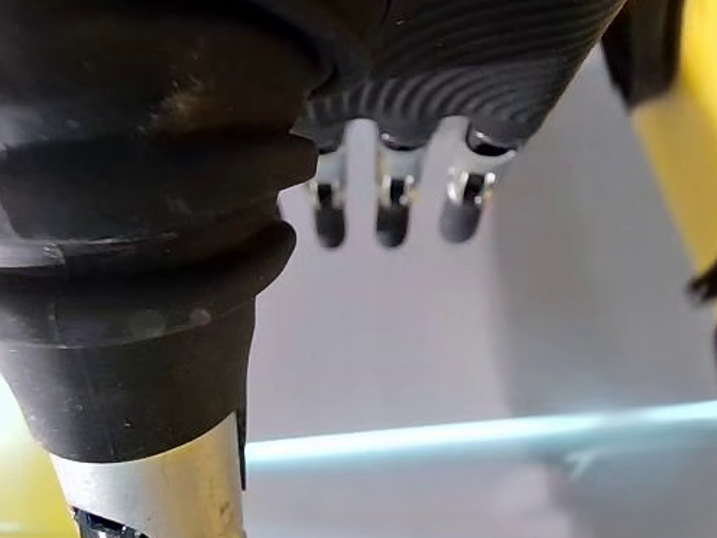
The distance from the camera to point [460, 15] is 7 cm.
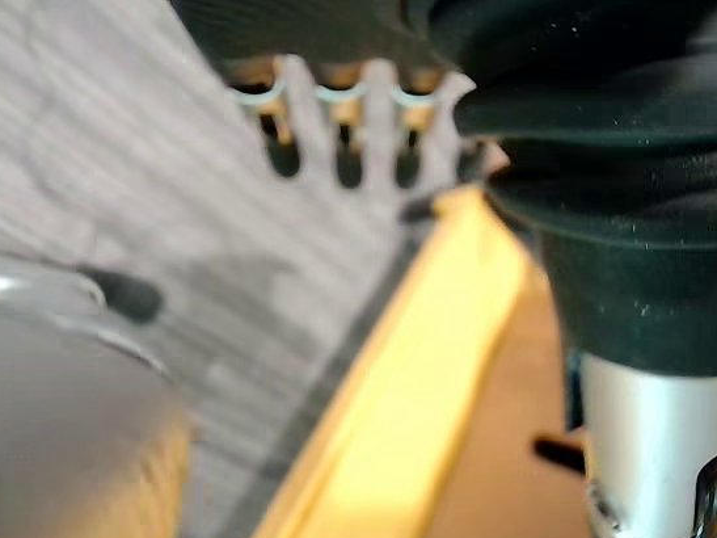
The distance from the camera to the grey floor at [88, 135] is 47 cm.
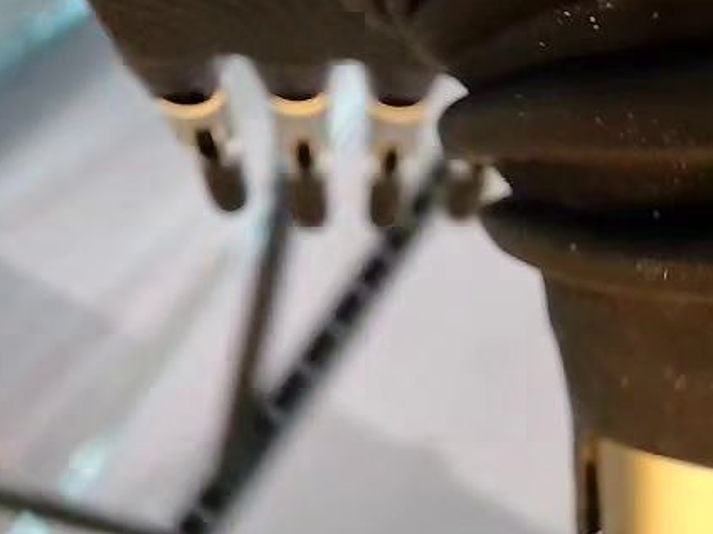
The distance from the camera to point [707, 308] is 6 cm.
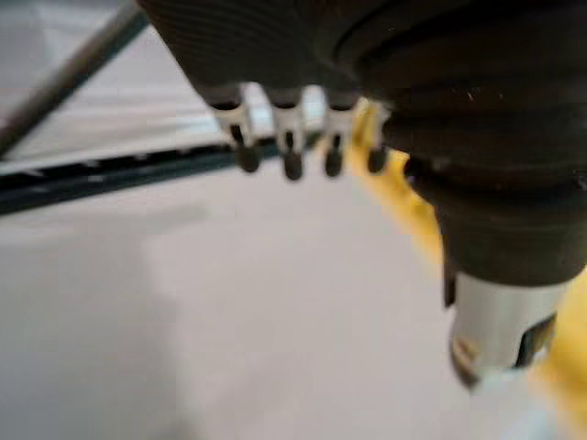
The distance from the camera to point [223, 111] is 14 cm.
